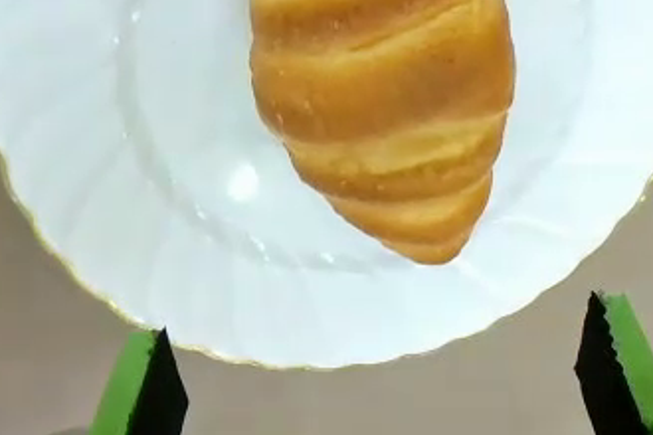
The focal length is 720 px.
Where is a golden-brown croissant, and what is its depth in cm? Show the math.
Position in the image: (378, 12)
Edge pixels: (252, 17), (507, 17)
Size in pixels = 507 - 252 = 255 px
True size: about 6.4 cm
Distance from the camera = focal length * true size / size in pixels = 720 * 6.4 / 255 = 18.1 cm
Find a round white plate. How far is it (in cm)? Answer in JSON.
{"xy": [121, 42], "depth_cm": 18.9}
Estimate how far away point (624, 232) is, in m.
0.27
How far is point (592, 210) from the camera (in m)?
0.24
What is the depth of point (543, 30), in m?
0.21
